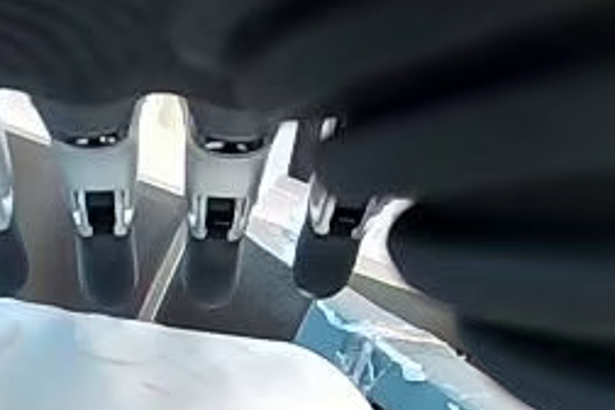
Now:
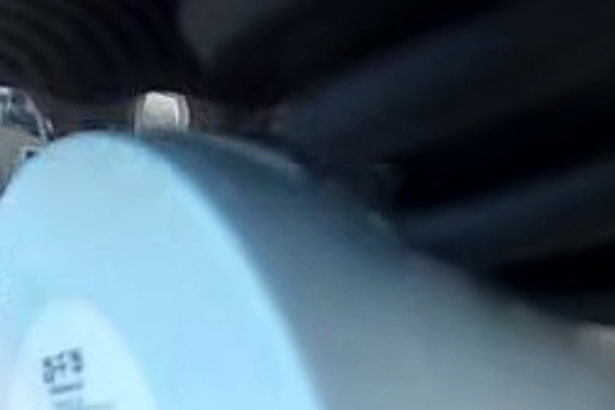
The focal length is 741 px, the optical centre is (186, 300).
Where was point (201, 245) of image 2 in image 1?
out of view
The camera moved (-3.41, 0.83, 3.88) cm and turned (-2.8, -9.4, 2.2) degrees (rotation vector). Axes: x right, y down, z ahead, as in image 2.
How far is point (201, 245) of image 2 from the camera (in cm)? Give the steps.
Same point in image 1: out of view, so can't triangulate
Depth ≈ 5.3 cm
